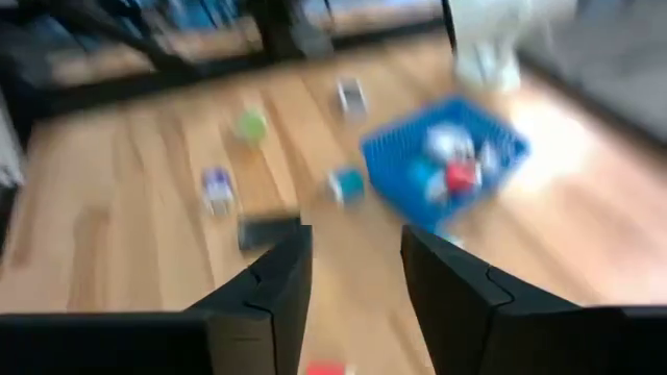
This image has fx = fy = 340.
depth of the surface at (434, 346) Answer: 3.3 inches
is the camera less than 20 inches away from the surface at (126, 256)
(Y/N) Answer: Y
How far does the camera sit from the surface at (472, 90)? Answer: 19.9 inches
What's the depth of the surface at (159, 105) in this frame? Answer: 19.1 inches
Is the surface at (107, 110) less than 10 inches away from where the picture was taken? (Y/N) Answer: N
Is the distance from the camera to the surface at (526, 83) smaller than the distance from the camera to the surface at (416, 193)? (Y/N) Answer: N
